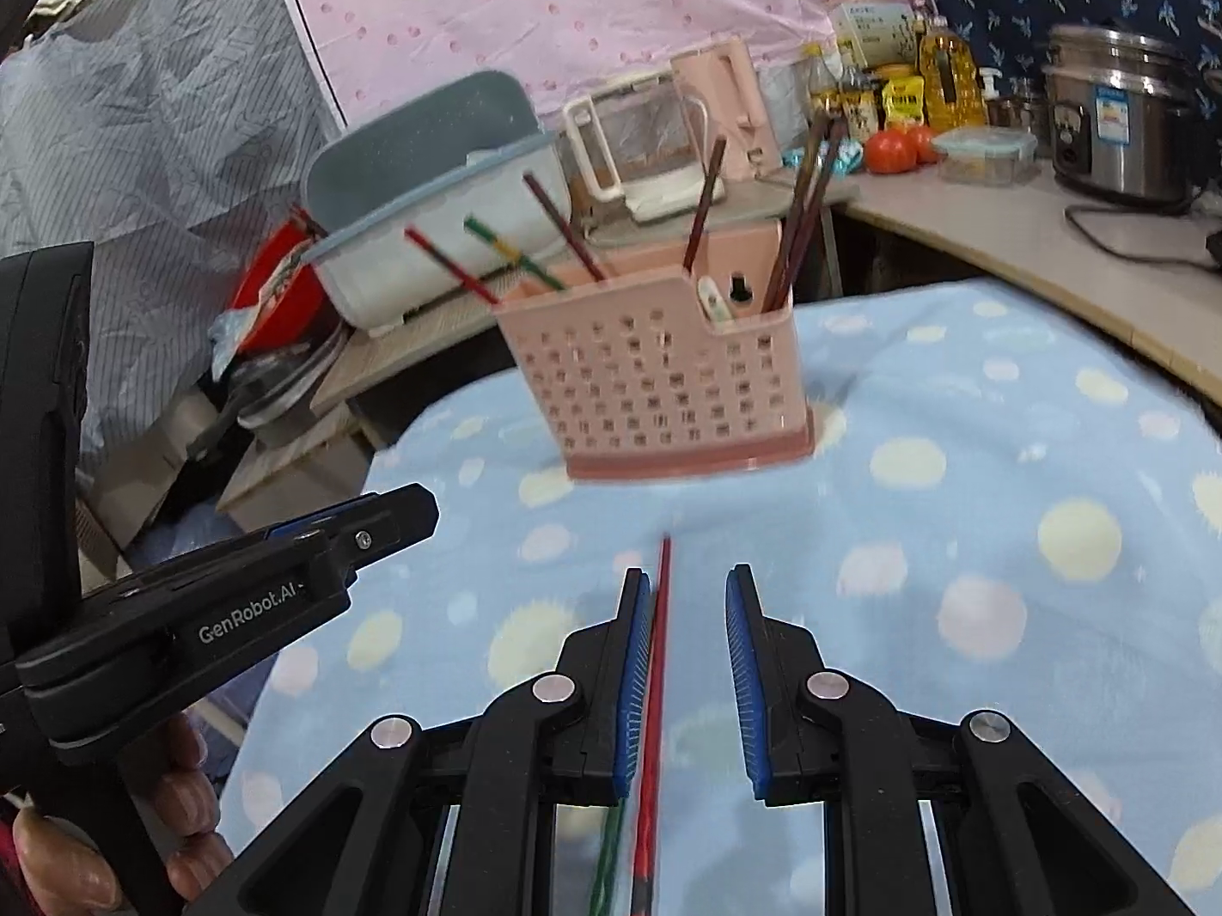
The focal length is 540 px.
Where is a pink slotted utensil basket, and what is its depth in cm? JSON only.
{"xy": [641, 387], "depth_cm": 33.0}
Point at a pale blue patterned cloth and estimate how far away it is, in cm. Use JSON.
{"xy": [1014, 522], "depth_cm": 25.8}
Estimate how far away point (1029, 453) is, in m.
0.290
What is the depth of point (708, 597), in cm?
28.4
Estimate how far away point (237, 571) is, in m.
0.072
